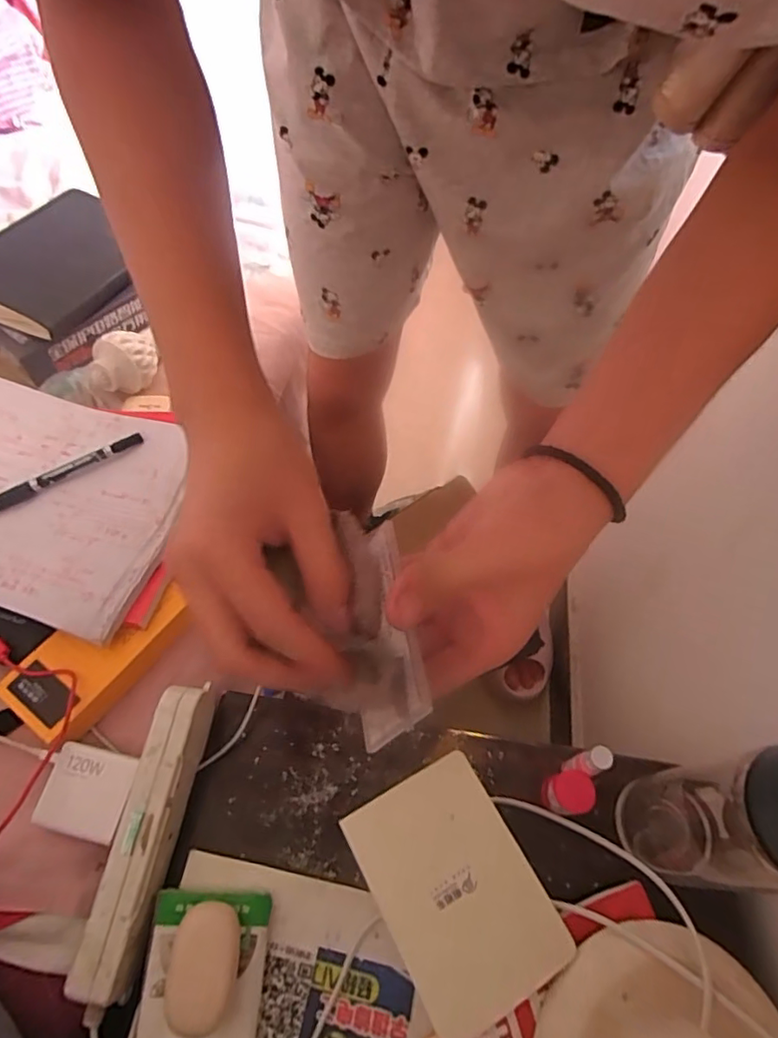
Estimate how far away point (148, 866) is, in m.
0.37
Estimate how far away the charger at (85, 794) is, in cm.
40.6
